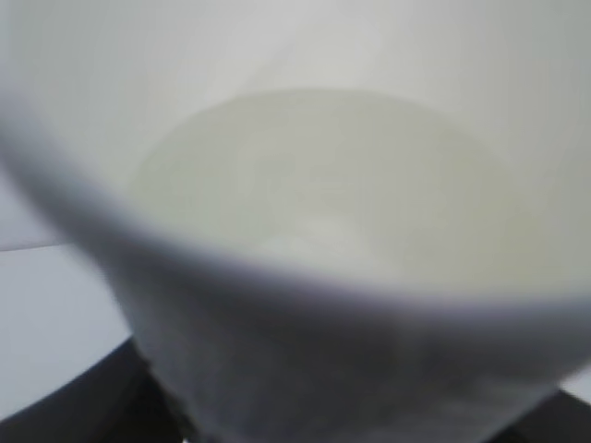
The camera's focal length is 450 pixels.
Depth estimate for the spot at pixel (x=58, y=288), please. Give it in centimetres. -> 36.0
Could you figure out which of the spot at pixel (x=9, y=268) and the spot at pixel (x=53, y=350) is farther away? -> spot at pixel (x=9, y=268)
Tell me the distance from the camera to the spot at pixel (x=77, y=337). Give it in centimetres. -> 32.6
